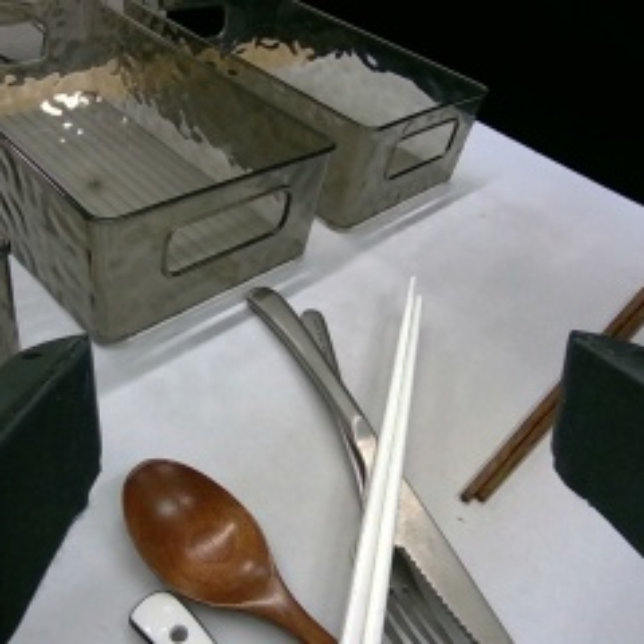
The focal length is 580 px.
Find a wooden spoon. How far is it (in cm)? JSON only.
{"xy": [191, 529], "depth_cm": 21.2}
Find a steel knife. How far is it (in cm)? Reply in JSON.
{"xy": [430, 554], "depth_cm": 22.4}
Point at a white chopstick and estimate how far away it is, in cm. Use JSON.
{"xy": [379, 519], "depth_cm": 23.3}
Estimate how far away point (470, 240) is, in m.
0.42
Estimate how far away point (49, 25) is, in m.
0.43
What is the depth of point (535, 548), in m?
0.25
